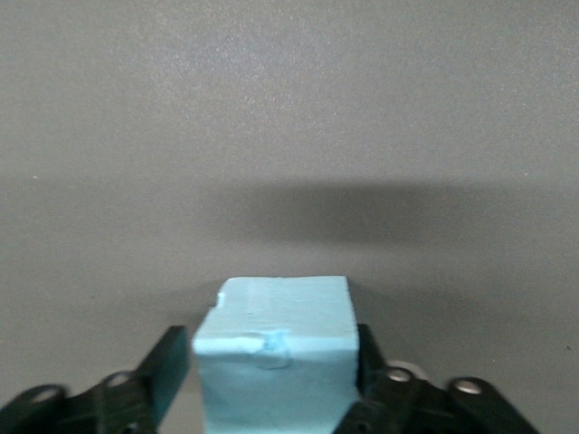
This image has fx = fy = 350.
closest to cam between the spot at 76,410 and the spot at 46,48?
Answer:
the spot at 76,410
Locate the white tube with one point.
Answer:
I'd need a view that shows the white tube, and this one doesn't.
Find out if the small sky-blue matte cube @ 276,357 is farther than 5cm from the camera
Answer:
yes
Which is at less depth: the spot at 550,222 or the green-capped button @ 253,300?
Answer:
I can't find the green-capped button in this picture.
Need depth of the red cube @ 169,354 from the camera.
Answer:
There isn't a red cube in this view.
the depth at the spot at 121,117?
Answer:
about 16.4cm
